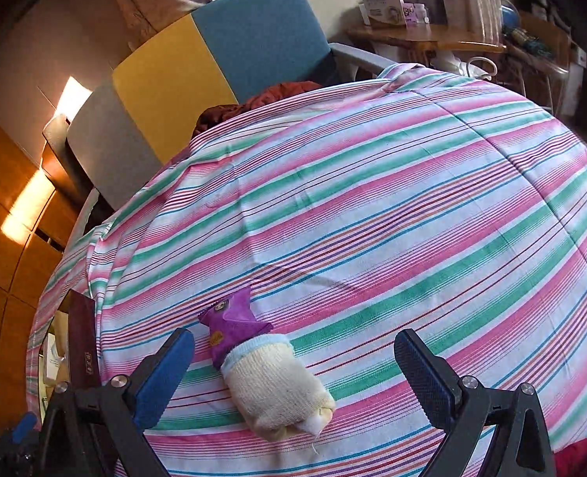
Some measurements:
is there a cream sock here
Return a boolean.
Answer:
True
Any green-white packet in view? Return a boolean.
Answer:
False
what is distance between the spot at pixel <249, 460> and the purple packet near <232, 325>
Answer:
Around 11.3 cm.
